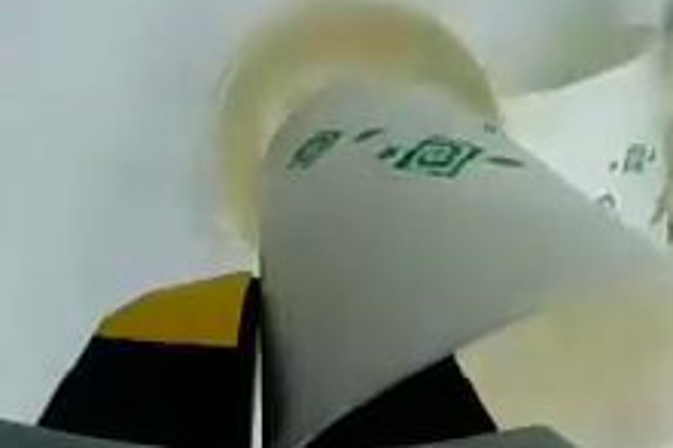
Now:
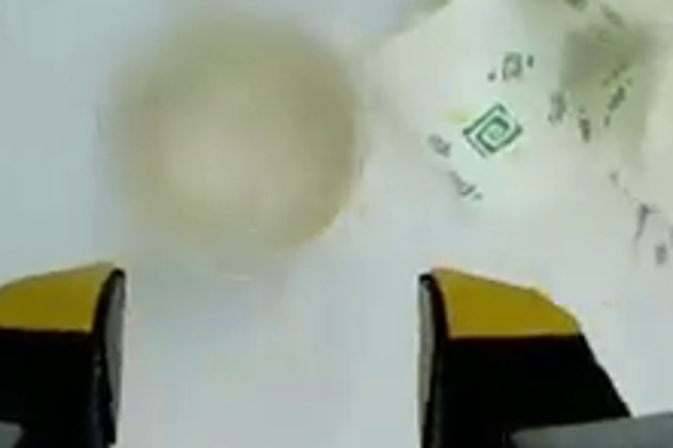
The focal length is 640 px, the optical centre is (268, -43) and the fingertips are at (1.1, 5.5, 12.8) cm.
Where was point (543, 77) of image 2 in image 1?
[656, 175]
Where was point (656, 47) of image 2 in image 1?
out of view
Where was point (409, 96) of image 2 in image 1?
[520, 157]
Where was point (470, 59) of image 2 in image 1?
[595, 142]
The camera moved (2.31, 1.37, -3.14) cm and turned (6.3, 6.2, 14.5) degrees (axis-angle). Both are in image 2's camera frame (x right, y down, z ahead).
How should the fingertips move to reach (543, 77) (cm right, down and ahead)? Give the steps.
Match in image 1: (656, 175)
Lens distortion: too large to triangulate
Estimated depth ≈ 20.6 cm
Right of the camera ≈ 9.6 cm
Down from the camera ≈ 4.2 cm
Offset = (right, down, depth) - fingertips = (9.6, 4.2, 20.6) - (1.1, 5.5, 12.8) = (8.5, -1.3, 7.8) cm
Between the fingers? no
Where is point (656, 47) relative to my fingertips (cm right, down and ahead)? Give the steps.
Match in image 1: out of view, so can't triangulate
Estimated depth ≈ 19.7 cm
Right of the camera ≈ 13.8 cm
Down from the camera ≈ 3.2 cm
Offset = (right, down, depth) - fingertips = (13.8, 3.2, 19.7) - (1.1, 5.5, 12.8) = (12.7, -2.3, 6.9) cm
Between the fingers? no
